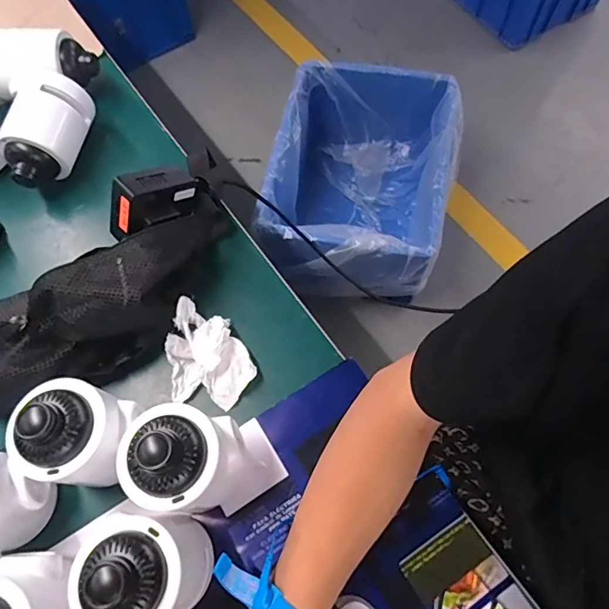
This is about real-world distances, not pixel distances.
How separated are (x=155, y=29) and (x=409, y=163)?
93.0cm

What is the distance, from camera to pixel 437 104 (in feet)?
4.109

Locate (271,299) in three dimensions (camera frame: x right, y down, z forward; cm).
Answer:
(-3.4, -0.5, 49.2)

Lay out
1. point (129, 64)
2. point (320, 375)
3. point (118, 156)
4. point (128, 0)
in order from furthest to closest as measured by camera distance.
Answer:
point (129, 64) → point (128, 0) → point (118, 156) → point (320, 375)

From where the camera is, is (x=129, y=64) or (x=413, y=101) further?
(x=129, y=64)

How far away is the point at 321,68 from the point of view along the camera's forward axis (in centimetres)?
124.1

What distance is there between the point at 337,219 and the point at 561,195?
63.8 cm

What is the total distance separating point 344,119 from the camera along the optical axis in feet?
4.604

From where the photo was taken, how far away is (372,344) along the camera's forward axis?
1.269 metres

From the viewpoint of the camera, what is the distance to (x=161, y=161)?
1.857 feet

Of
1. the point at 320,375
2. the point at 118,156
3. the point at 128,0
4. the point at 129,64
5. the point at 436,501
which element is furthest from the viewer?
the point at 129,64

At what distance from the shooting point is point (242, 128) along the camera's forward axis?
174.0 centimetres

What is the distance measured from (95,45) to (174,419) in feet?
1.834

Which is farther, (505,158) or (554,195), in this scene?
(505,158)

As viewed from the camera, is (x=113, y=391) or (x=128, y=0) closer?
(x=113, y=391)

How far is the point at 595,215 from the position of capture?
0.247 metres

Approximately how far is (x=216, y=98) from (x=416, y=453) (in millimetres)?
1619

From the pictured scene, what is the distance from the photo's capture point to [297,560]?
13.52 inches

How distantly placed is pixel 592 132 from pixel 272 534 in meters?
1.498

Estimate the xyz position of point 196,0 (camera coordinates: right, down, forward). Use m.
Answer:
(-0.352, -0.992, 1.525)

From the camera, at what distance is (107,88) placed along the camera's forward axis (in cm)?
58.6

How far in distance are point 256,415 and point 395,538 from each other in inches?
6.42

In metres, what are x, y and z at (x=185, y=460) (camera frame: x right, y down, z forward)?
(-0.083, 0.110, 0.327)
